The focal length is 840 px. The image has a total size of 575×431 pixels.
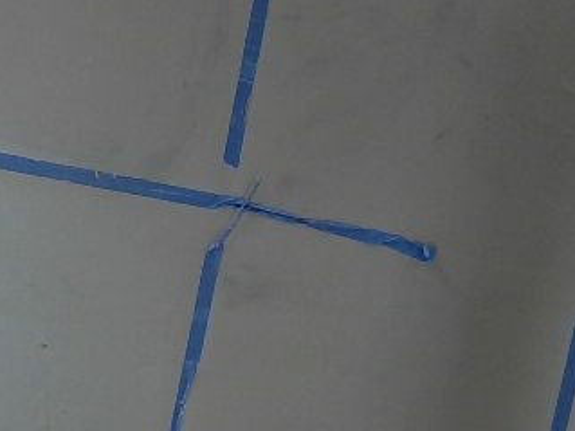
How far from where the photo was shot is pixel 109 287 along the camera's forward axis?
0.519 metres

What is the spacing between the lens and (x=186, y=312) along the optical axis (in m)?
0.525

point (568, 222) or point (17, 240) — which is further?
point (568, 222)

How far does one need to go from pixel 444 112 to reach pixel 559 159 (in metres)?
0.079

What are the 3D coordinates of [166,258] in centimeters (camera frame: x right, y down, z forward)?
(-7.6, 2.7, 52.1)

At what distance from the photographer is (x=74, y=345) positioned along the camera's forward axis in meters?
0.519

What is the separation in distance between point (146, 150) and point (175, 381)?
0.482ft

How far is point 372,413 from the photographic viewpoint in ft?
1.781

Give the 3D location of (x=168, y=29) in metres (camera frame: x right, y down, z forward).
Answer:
(-0.073, -0.114, 0.511)

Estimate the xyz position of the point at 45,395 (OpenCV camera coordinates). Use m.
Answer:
(-0.152, 0.114, 0.519)

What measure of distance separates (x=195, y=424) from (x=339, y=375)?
0.317 feet

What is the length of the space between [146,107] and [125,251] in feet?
0.298

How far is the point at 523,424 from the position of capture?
554mm

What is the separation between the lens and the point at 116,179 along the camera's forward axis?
0.514 m

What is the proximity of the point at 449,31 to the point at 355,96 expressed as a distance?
7.0 centimetres

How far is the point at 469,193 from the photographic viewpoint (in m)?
0.540

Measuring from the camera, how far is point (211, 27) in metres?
0.514

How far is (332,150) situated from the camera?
1.733ft

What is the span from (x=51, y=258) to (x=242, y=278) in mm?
120
